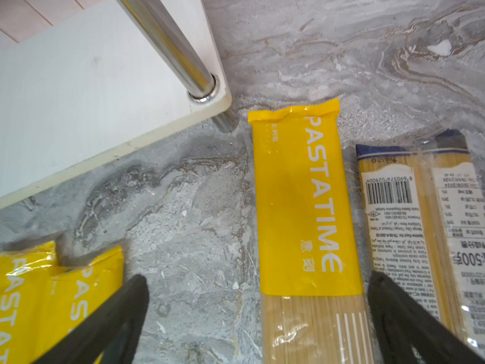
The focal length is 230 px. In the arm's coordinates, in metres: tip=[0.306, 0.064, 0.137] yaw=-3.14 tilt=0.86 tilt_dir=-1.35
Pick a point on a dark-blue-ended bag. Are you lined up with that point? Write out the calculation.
Dark-blue-ended bag: pixel (431, 221)
Spot straight below the gripper: (283, 268)
Offset right in the picture ≈ 0.114 m
Offset up in the picture ≈ 0.031 m
Picture right, in the arm's axes = (cos(yaw), sin(yaw)) = (cos(-3.14), sin(-3.14)) = (-1.000, -0.002)
Picture up, in the arm's axes = (-sin(yaw), cos(yaw)) = (0.002, -1.000)
Move = offset right × picture right + offset up × picture up = 0.114 × (-1.000, -0.002) + 0.031 × (0.002, -1.000) = (-0.114, -0.031) m
Target = tip + move = (0.306, 0.064) + (-0.114, -0.031) = (0.192, 0.033) m
Length of the move = √((-0.114)² + (-0.031)²) = 0.118 m
Lined up (within 0.02 m)? 0.118 ≥ 0.02, so no
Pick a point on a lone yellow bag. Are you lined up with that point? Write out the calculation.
Lone yellow bag: pixel (301, 204)
Spot straight below the gripper: (283, 268)
Offset right in the picture ≈ 0.018 m
Offset up in the picture ≈ 0.047 m
Picture right, in the arm's axes = (cos(yaw), sin(yaw)) = (cos(-3.14), sin(-3.14)) = (-1.000, -0.002)
Picture up, in the arm's axes = (-sin(yaw), cos(yaw)) = (0.002, -1.000)
Move = offset right × picture right + offset up × picture up = 0.018 × (-1.000, -0.002) + 0.047 × (0.002, -1.000) = (-0.018, -0.047) m
Target = tip + move = (0.306, 0.064) + (-0.018, -0.047) = (0.288, 0.017) m
Length of the move = √((-0.018)² + (-0.047)²) = 0.050 m
Lined up (within 0.02 m)? 0.050 ≥ 0.02, so no
